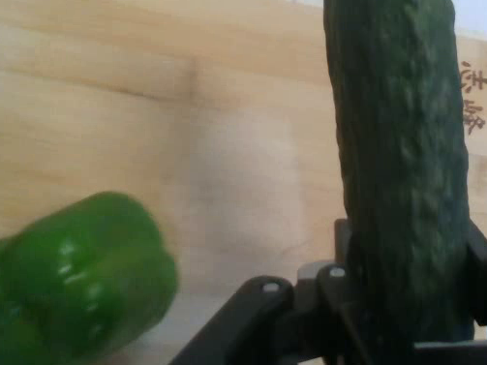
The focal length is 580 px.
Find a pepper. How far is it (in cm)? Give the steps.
Pixel: (72, 294)
Endpoints: (34, 222), (98, 358)
Size in pixels = √((98 − 34)² + (358 − 222)²) = 150 px
Actual size ≈ 5.8 cm
Depth = focal length × actual size ÷ size in pixels = 580 × 5.8 ÷ 150 = 22.4 cm
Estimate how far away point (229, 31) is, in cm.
32.7
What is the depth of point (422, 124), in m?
0.138
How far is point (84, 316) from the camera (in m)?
0.215
